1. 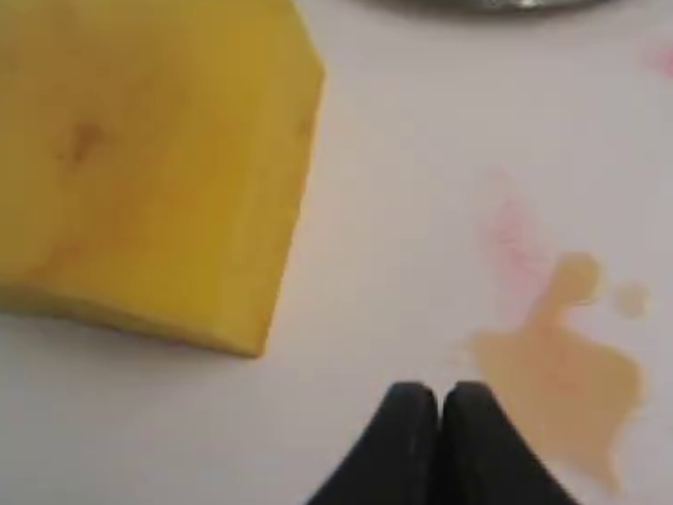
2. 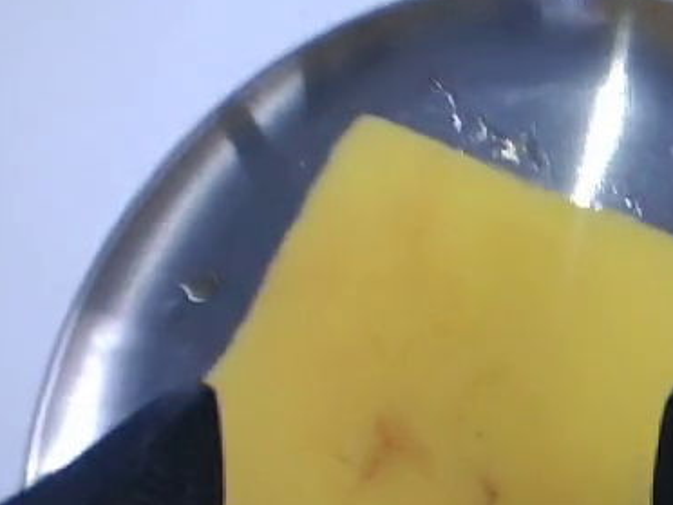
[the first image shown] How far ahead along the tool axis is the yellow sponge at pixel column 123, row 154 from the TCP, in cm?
Roughly 16.9 centimeters.
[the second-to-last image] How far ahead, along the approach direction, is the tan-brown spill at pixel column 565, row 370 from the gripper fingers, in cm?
Roughly 18.2 centimeters.
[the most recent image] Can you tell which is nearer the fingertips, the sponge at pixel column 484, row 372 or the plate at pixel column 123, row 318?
The sponge.
